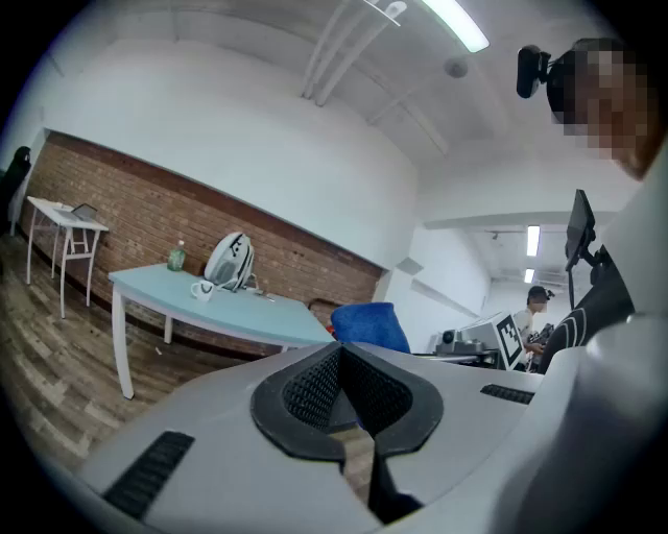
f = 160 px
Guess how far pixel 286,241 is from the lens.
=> The estimated depth of pixel 286,241 from the camera is 4.8 feet.
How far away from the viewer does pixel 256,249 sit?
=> From the look of it, pixel 256,249 is 4.4 feet from the camera.
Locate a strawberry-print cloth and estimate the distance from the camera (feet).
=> I can't spot any strawberry-print cloth.
